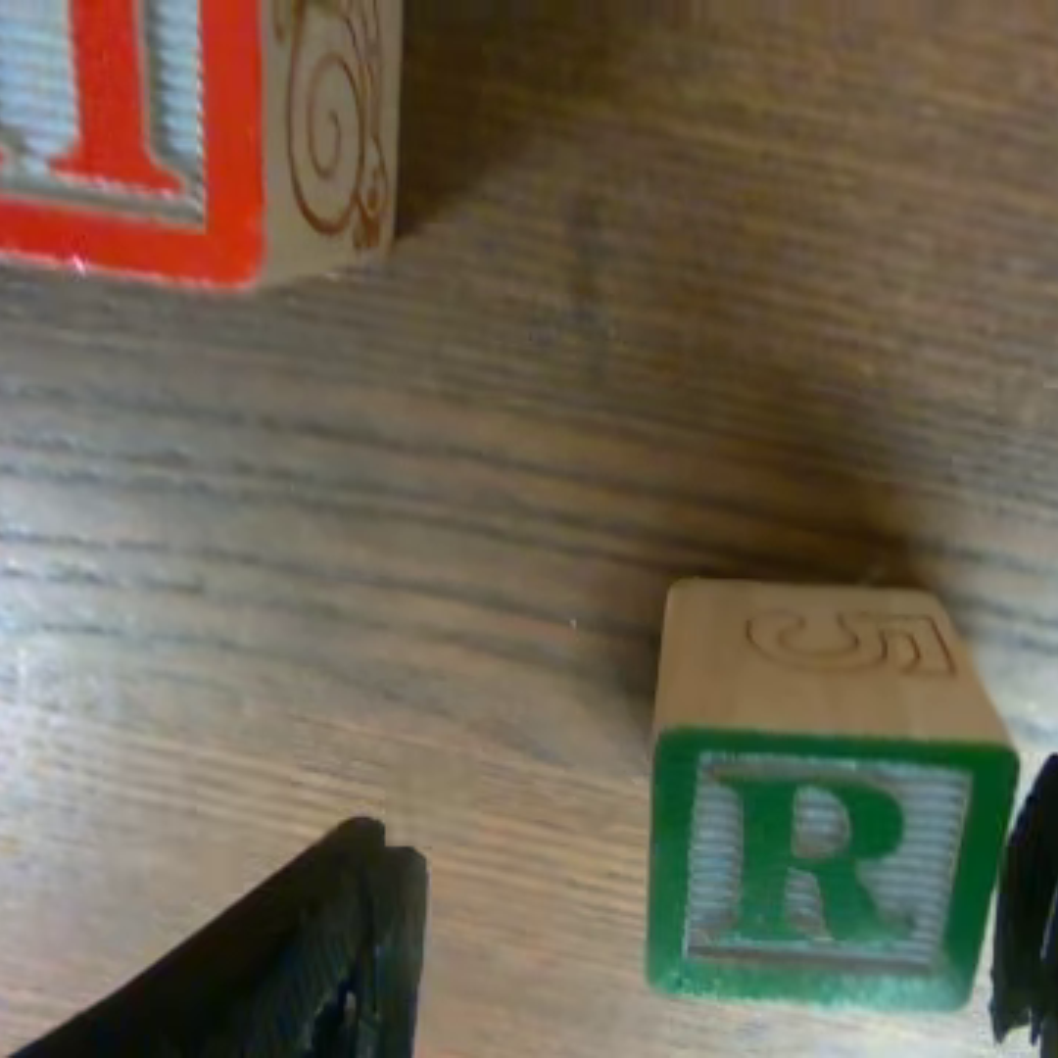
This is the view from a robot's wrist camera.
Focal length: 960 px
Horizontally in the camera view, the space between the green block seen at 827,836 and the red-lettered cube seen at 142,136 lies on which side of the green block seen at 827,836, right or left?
left
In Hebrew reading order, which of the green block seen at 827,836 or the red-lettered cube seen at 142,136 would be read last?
the red-lettered cube
